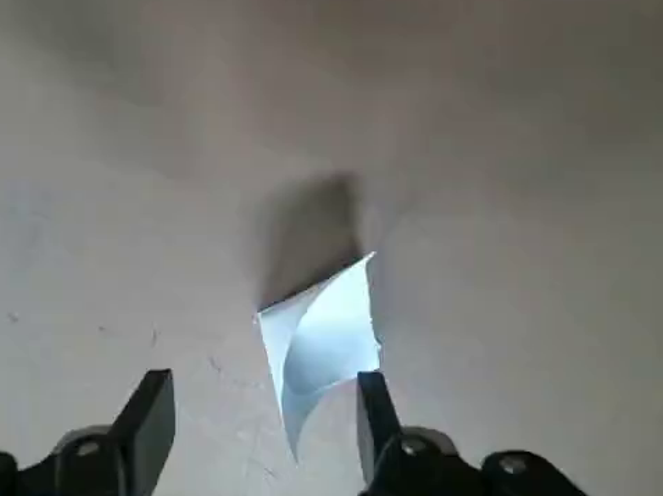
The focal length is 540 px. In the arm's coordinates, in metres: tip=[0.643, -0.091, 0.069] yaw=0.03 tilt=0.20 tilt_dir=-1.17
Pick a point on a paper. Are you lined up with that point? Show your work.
Paper: pixel (318, 339)
Spot straight below the gripper: (265, 293)
Gap right in the picture ≈ 0.020 m
Gap up in the picture ≈ -0.019 m
Picture right, in the arm's axes = (cos(yaw), sin(yaw)) = (cos(0.03), sin(0.03)) = (1.000, 0.030)
Picture up, in the arm's axes = (-sin(yaw), cos(yaw)) = (-0.030, 1.000)
Move = gap right × picture right + gap up × picture up = 0.020 × (1.000, 0.030) + (-0.019) × (-0.030, 1.000) = (0.021, -0.018) m
Goal = tip + move = (0.643, -0.091) + (0.021, -0.018) = (0.664, -0.109) m
Length of the move = √(0.021² + (-0.018)²) = 0.028 m
Lined up (within 0.02 m)? 0.028 ≥ 0.02, so no
